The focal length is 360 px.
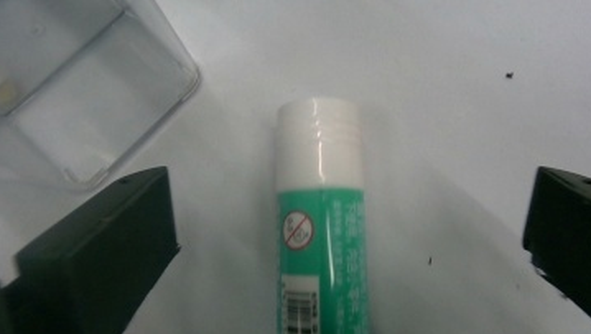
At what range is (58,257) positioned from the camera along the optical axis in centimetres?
5.7

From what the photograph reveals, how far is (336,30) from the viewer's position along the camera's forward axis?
13.0 centimetres

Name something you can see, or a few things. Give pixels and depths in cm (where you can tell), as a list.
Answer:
- glue stick (321, 232): 9.2 cm
- white tabletop (476, 60): 12.5 cm
- clear organizer (66, 76)

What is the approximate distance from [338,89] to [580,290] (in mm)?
88

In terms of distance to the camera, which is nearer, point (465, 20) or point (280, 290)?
point (280, 290)

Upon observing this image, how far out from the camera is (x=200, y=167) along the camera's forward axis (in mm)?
122

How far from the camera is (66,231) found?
6.4 centimetres

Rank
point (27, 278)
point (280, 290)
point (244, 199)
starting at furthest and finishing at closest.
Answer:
point (244, 199)
point (280, 290)
point (27, 278)

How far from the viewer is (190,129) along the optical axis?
125mm

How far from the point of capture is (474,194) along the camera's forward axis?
115mm

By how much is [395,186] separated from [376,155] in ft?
0.041

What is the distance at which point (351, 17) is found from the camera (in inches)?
5.16

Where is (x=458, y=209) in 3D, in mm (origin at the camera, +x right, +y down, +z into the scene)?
(54, 14, 115)

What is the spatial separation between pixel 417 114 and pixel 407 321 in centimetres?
6.8

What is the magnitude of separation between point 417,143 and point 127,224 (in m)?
0.091

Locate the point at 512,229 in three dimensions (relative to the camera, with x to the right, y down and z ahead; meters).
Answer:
(0.071, 0.020, 0.113)

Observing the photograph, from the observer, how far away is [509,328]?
107 millimetres

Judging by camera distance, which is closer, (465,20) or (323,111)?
(323,111)
